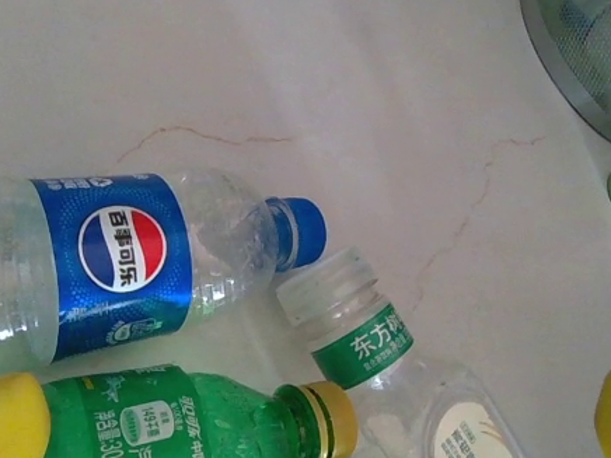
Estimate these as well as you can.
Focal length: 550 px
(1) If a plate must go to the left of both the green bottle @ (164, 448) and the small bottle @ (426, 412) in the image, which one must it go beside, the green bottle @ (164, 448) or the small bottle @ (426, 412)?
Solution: the green bottle
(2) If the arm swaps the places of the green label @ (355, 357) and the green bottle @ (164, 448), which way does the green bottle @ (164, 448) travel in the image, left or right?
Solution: right
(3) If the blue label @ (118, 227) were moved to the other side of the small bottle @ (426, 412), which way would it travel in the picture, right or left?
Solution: right
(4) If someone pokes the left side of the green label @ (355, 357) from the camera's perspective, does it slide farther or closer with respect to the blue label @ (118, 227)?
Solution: farther
